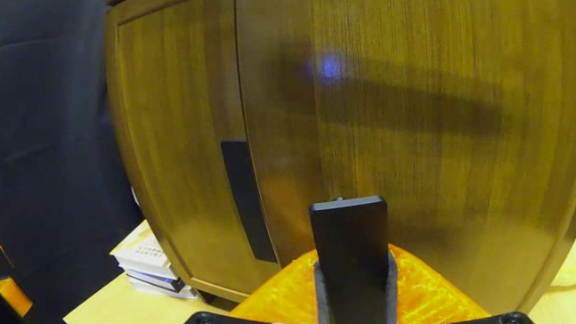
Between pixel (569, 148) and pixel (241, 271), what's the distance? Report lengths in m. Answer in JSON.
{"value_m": 0.419}
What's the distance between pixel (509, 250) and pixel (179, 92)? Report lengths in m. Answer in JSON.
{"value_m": 0.384}
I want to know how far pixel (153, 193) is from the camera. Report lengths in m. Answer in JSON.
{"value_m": 0.378}
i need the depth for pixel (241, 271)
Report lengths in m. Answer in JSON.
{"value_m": 0.381}
